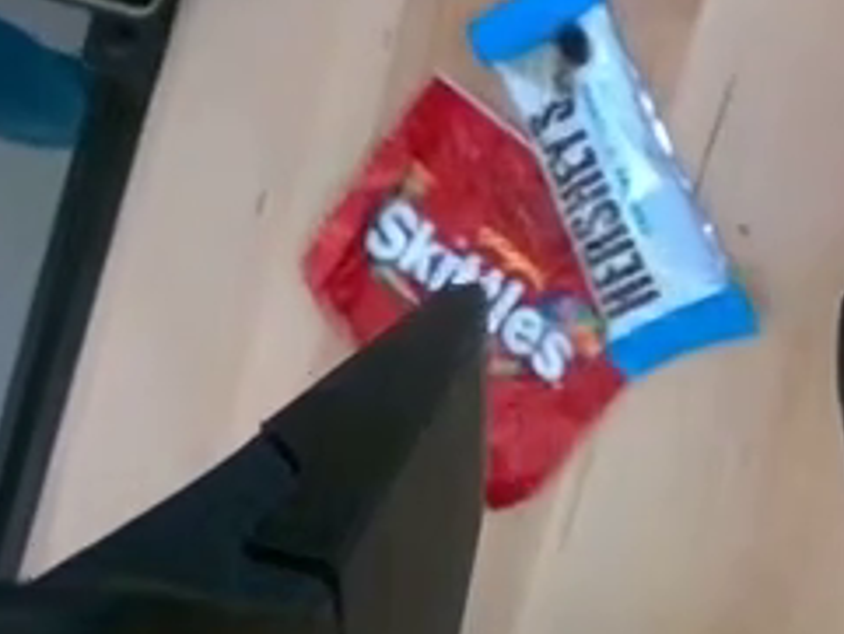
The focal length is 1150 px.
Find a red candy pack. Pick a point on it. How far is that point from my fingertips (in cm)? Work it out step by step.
Where the fingertips would meet: pixel (697, 355), depth ≈ 10.9 cm
Red candy pack: pixel (446, 218), depth ≈ 27.4 cm
Forward = object depth - fingertip depth = 27.4 - 10.9 = 16.5 cm
Right of the fingertips ≈ -4.4 cm
Down from the fingertips ≈ -0.5 cm
Total distance = √(forward² + right² + down²) = √(16.5² + (-4.4)² + (-0.5)²) = 17.1 cm
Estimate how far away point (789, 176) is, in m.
0.254
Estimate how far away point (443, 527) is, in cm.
8.2
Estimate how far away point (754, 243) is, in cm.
25.5
